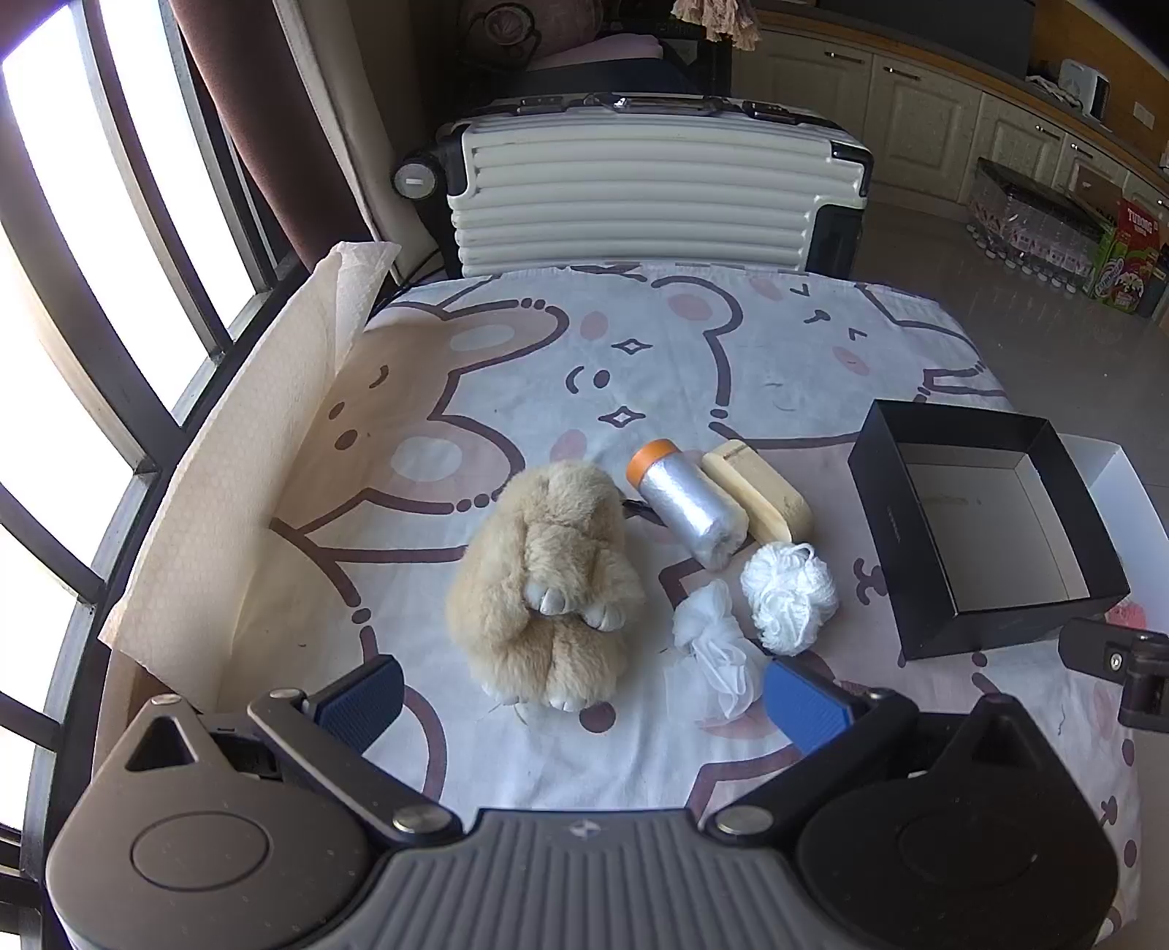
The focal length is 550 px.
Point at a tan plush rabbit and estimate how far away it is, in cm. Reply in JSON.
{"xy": [552, 578], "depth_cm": 28.6}
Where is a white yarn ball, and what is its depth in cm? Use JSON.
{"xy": [790, 596], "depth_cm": 30.9}
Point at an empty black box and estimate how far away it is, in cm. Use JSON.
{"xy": [888, 505], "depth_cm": 34.3}
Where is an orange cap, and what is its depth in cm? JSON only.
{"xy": [652, 458], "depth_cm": 37.6}
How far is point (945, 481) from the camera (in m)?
0.40
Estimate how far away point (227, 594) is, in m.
0.34
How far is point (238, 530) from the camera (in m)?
0.34
